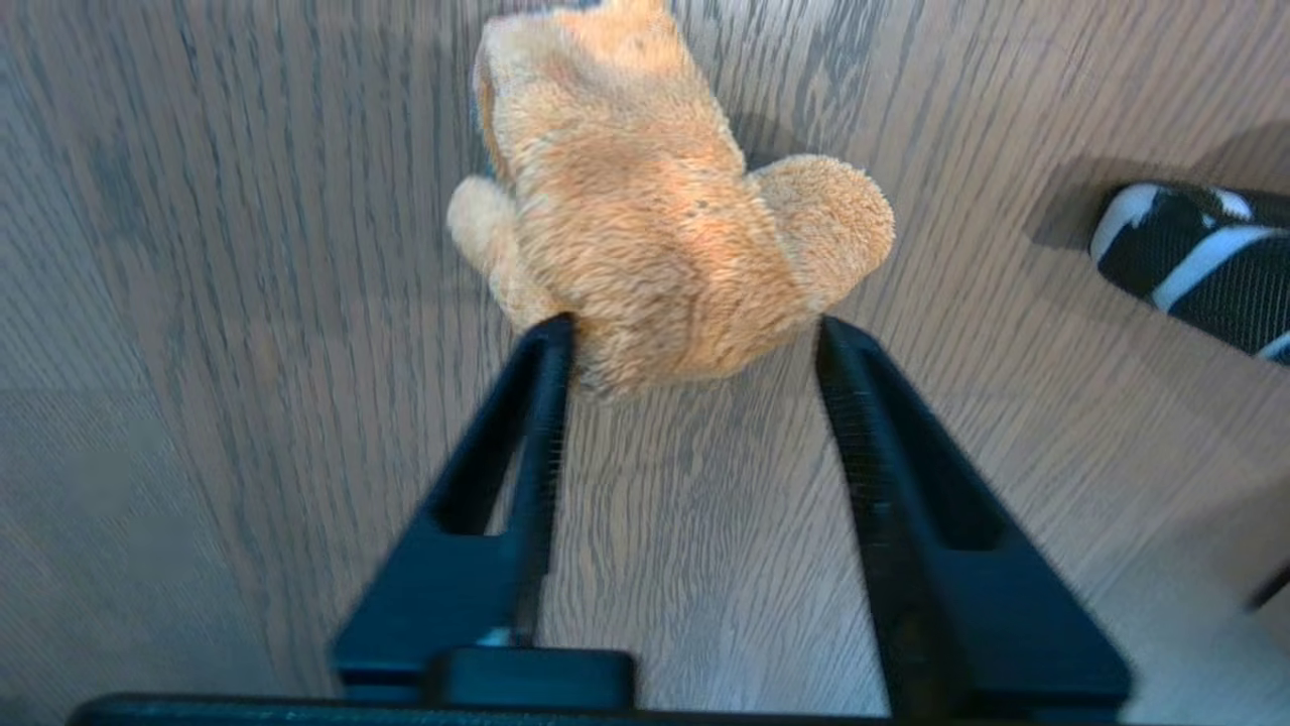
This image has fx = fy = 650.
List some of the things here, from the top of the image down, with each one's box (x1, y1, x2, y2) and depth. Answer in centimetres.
1. orange plush toy: [447, 0, 894, 397]; 12.5 cm
2. black white striped shoe: [1090, 184, 1290, 365]; 18.6 cm

